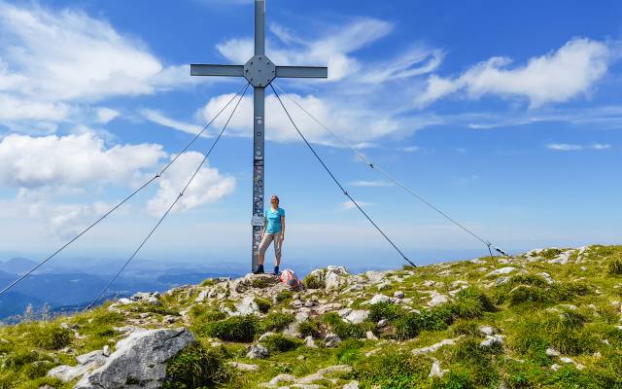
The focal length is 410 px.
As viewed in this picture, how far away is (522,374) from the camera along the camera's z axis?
26.5ft

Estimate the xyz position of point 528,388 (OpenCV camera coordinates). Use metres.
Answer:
(4.08, 3.64, 7.73)

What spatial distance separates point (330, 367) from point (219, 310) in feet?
22.6

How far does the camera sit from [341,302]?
1502cm

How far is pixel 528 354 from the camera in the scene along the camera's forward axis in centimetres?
902

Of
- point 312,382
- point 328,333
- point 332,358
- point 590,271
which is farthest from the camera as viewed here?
point 590,271

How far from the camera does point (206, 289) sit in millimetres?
18422

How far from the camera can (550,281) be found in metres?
13.1

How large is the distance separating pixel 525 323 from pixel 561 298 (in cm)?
262

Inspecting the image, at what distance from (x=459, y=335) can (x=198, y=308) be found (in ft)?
30.7

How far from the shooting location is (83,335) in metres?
12.1

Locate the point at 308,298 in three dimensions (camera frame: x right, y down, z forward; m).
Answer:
(-0.10, 4.07, 16.19)

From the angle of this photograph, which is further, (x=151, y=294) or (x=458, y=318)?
(x=151, y=294)

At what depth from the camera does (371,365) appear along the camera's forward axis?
861 cm

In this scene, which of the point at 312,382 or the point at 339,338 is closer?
the point at 312,382

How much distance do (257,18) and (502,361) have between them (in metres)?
17.7

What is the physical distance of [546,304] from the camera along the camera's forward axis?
1164 cm

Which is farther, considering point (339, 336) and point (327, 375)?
point (339, 336)

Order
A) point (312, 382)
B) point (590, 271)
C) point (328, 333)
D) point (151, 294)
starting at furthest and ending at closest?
point (151, 294)
point (590, 271)
point (328, 333)
point (312, 382)

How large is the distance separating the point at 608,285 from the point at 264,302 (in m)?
11.5

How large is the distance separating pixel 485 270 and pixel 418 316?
732 cm

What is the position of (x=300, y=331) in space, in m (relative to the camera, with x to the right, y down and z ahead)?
(-0.31, 4.09, 12.33)

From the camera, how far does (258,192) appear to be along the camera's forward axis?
19938 mm
